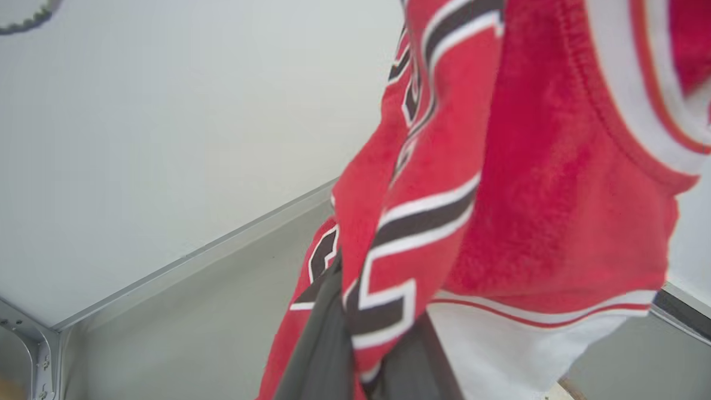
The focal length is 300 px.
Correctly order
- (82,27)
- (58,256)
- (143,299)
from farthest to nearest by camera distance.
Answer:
(143,299) → (58,256) → (82,27)

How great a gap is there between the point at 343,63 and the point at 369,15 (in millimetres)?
91

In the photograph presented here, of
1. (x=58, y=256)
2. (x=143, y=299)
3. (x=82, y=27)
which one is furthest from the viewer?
(x=143, y=299)

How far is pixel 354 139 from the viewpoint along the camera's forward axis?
24.51 inches

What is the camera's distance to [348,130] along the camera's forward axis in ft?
1.983

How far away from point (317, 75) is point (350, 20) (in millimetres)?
109

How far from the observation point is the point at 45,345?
46.9cm

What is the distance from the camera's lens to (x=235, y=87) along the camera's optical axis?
48.3cm

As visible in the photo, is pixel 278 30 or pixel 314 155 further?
pixel 314 155

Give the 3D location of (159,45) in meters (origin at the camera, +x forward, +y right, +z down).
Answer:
(0.418, -0.279, -0.222)

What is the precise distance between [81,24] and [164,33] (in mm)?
96

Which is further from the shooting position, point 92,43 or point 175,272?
point 175,272

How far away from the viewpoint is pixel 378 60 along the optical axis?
0.553 m

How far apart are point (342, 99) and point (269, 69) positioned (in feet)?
0.475

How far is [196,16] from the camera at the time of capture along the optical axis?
0.427 m

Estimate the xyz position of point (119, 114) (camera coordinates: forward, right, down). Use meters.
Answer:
(0.425, -0.342, -0.125)

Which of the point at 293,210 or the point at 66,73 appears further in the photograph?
the point at 293,210

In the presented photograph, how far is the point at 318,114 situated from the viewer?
57.6 cm

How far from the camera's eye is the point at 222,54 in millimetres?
457

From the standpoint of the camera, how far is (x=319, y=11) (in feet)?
1.629

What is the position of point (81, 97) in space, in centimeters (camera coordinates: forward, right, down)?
(39.6, -37.7, -14.2)

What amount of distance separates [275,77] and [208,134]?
14.8 centimetres

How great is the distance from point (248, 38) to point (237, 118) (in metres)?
0.126
